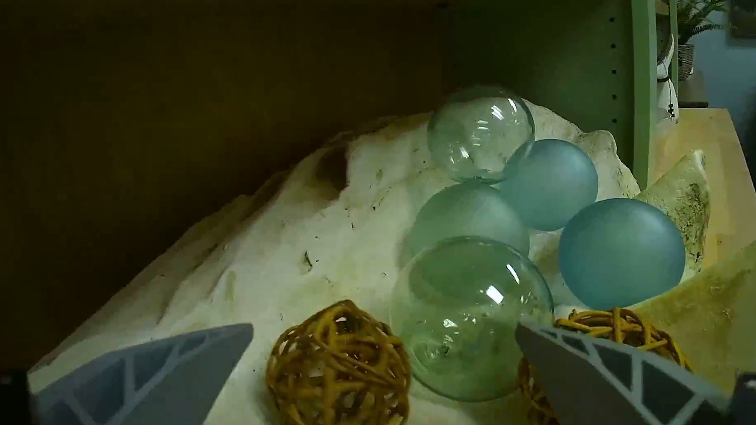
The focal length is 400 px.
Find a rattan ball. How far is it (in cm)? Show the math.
Location: (336, 371)
Edge pixels: (279, 415), (406, 352)
Apparent span = sqrt((406 - 279)**2 + (415 - 352)**2) = 142 px
Physical span ~ 7.1 cm
Depth = focal length * physical span / apparent span = 400 * 7.1 / 142 = 20.0 cm
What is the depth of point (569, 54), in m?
0.493
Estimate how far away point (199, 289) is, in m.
0.231
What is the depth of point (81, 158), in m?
0.269
